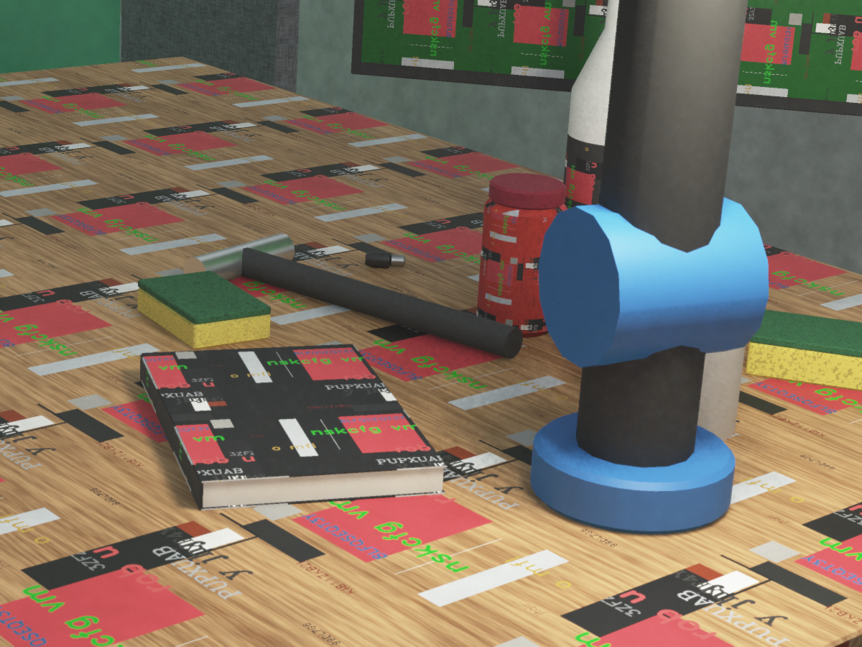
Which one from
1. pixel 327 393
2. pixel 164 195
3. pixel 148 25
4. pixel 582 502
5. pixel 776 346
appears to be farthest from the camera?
pixel 148 25

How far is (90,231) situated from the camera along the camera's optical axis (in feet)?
5.688

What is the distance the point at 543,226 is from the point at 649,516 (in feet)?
1.224

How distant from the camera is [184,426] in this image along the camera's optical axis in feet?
4.117

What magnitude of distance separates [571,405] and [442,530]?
0.812 feet

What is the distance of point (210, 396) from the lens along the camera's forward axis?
1.309 meters

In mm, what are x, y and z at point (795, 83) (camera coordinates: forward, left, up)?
(1706, -325, 214)

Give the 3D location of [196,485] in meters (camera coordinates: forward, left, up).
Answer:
(1.185, 0.145, -0.100)

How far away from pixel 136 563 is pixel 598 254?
0.328 meters

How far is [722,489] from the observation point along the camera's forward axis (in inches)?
47.34

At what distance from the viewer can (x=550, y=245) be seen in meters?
1.201

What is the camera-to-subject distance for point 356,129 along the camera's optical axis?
218.5 centimetres

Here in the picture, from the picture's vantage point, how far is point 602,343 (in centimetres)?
115.4

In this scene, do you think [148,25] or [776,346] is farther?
[148,25]

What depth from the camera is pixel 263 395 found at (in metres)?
1.318

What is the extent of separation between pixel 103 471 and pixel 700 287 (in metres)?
0.397

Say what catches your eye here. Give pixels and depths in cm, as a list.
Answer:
- jar [516, 248]: 149.8 cm
- sponge [204, 309]: 146.2 cm

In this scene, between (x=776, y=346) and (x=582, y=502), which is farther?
(x=776, y=346)
